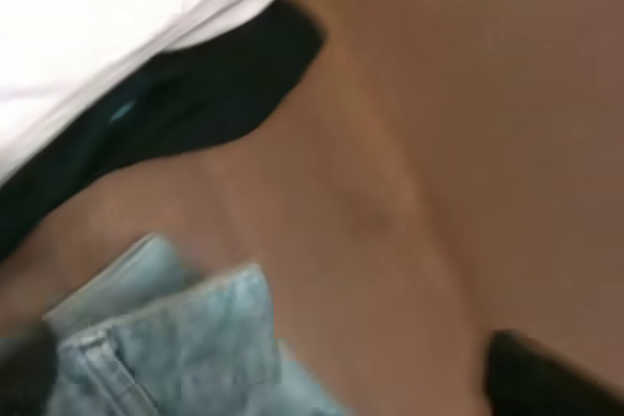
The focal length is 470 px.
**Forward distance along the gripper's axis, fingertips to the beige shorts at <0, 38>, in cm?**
13.3 centimetres

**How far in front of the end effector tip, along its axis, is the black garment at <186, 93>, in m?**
0.199 metres

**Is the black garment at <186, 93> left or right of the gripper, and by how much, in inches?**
left 2.0 inches

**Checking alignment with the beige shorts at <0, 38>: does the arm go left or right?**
left

